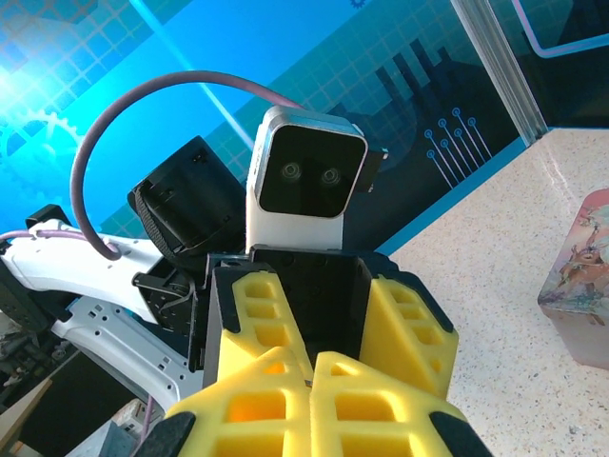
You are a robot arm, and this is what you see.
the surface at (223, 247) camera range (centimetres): 24.1
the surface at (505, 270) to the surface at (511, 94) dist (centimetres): 44.2
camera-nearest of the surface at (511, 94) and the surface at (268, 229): surface at (268, 229)
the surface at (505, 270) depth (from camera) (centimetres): 52.9
